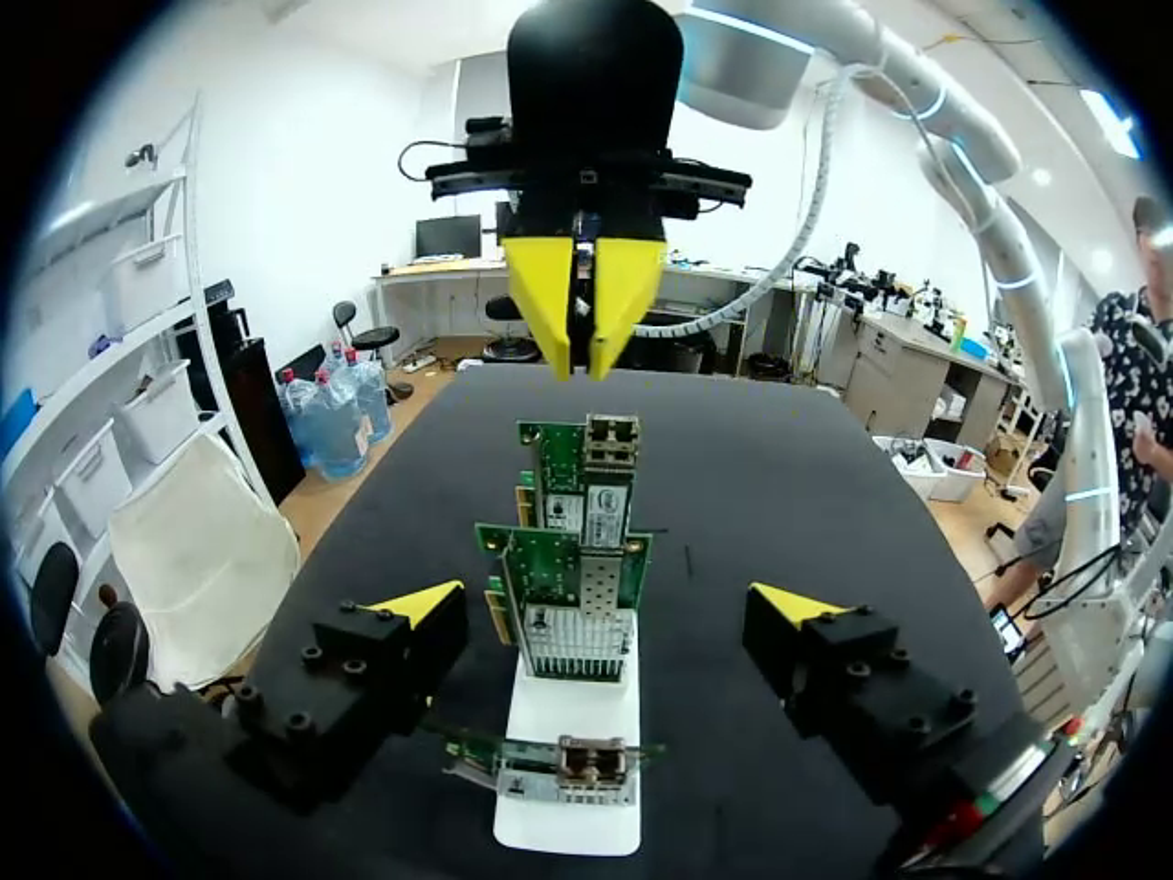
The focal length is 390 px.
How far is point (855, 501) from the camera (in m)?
0.381
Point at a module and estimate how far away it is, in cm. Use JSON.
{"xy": [563, 591], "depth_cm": 15.2}
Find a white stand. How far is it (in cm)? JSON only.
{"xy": [547, 710], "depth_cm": 19.3}
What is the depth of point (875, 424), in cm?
160.1
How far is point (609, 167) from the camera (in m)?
0.126
